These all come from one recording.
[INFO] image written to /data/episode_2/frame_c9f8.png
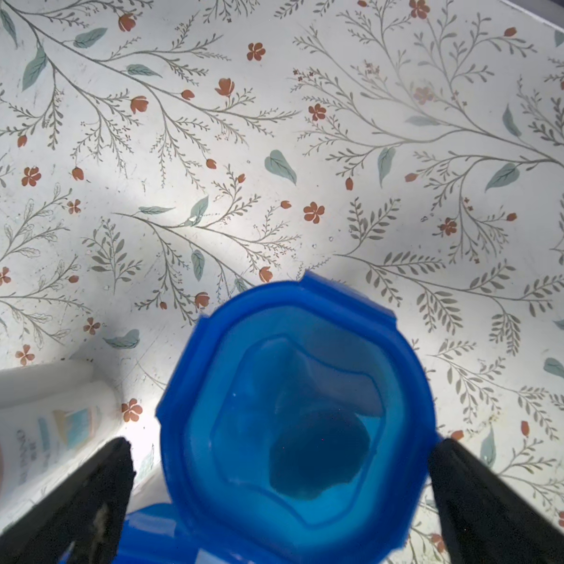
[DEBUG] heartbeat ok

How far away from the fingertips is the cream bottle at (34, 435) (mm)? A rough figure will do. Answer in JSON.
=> {"result_mm": 143}
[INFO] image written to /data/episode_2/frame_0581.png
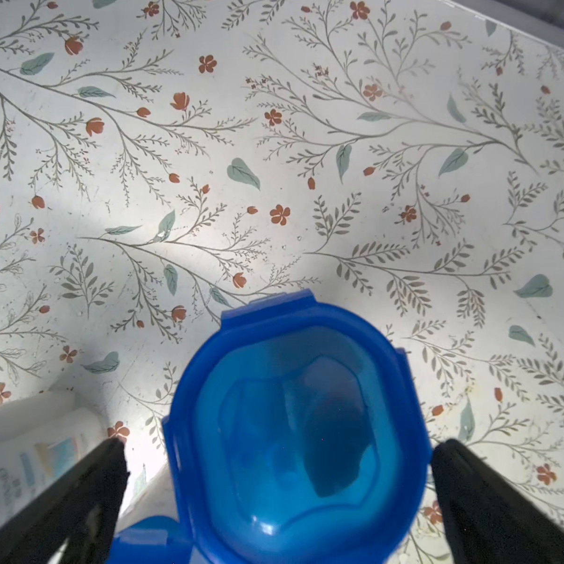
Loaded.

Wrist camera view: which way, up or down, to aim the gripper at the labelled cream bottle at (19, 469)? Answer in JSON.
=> {"result": "down"}
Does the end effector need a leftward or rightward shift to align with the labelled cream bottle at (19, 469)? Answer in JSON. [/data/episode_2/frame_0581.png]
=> {"result": "left"}
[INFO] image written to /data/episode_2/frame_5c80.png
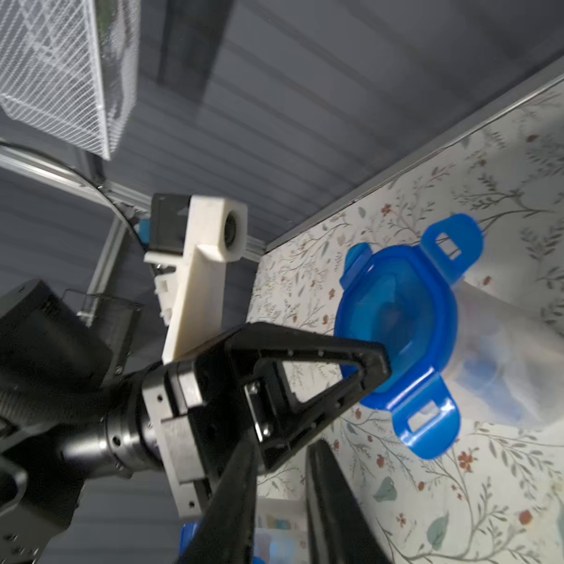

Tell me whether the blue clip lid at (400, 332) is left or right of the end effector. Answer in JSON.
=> {"result": "right"}
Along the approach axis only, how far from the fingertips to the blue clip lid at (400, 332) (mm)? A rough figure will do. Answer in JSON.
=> {"result_mm": 71}
